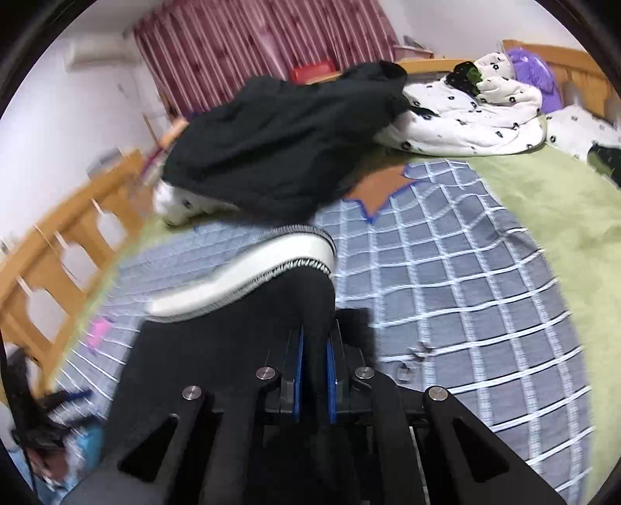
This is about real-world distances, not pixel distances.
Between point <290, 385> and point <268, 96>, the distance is 497 millimetres.
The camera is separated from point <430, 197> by 311 millimetres.
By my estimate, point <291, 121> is 370 millimetres from the camera.
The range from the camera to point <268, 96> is 387 millimetres.
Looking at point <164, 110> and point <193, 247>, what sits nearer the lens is point <193, 247>.
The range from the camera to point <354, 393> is 72 millimetres.
